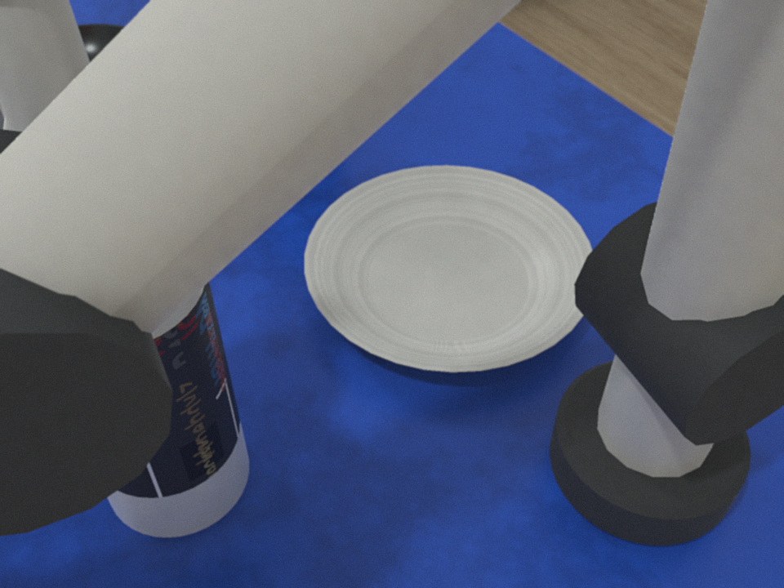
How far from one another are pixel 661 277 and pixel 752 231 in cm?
4.8

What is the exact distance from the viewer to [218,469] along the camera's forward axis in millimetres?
422

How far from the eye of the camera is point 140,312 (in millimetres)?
212

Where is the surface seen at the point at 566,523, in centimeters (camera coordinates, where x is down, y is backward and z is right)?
(12.0, -44.9, 9.1)

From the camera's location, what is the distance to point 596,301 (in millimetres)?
386

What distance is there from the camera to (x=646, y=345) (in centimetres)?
36.2

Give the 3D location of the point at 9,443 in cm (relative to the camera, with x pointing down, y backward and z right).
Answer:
(3.6, -20.6, -9.1)

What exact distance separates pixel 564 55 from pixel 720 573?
6.996 ft

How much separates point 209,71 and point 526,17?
2.50m

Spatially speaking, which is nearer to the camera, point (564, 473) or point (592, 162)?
point (564, 473)

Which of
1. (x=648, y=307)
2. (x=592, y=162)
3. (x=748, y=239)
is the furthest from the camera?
(x=592, y=162)

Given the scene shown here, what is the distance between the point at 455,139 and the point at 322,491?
12.67 inches

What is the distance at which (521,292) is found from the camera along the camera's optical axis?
55.5 cm

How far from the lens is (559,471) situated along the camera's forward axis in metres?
0.45

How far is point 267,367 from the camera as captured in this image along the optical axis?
20.43 inches

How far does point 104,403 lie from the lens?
21.0 centimetres

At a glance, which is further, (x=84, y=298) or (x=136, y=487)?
(x=136, y=487)
